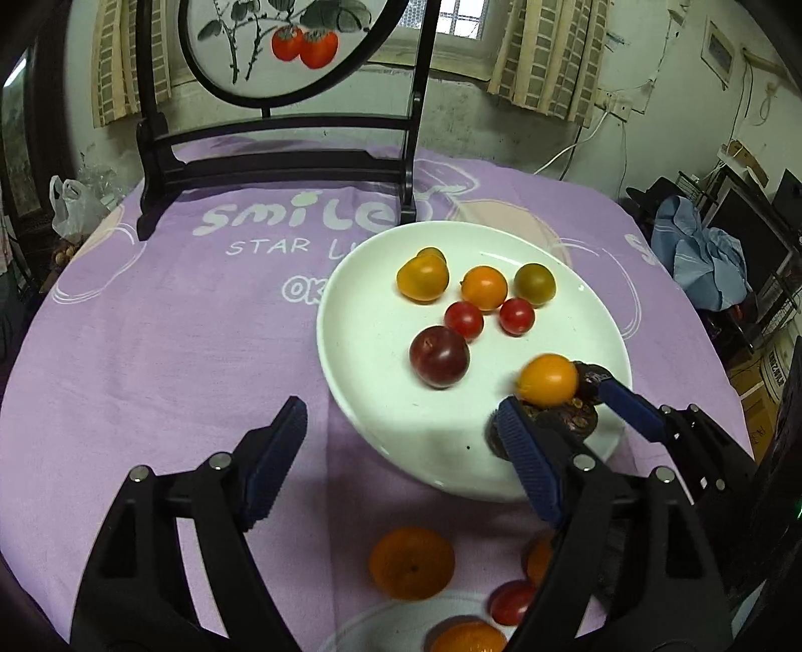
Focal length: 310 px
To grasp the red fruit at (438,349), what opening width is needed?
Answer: 1.5 in
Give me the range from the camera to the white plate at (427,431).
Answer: 7.3 in
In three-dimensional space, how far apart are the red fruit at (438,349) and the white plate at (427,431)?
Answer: 2.1 in
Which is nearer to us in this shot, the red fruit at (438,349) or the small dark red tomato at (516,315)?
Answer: The red fruit
